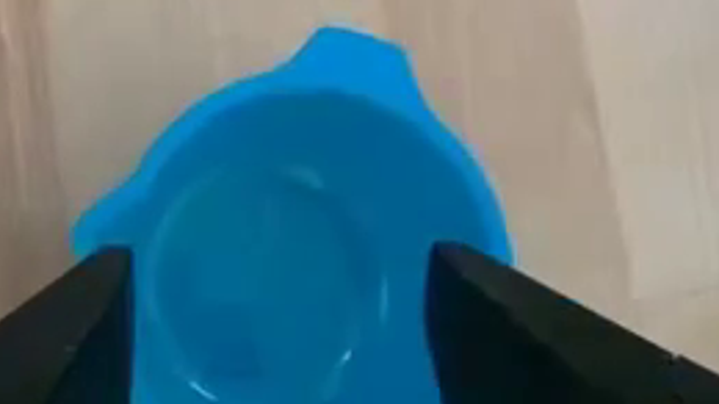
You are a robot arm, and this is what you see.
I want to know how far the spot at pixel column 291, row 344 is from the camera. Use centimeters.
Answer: Close to 14.5 cm.
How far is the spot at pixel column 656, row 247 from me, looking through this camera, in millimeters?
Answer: Roughly 204 mm.
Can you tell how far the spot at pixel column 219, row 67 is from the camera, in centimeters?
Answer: About 16.4 cm.
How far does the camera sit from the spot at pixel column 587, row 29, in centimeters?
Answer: That's 20.2 cm.
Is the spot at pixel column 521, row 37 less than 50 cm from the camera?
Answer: Yes
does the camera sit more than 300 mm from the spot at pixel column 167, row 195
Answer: No
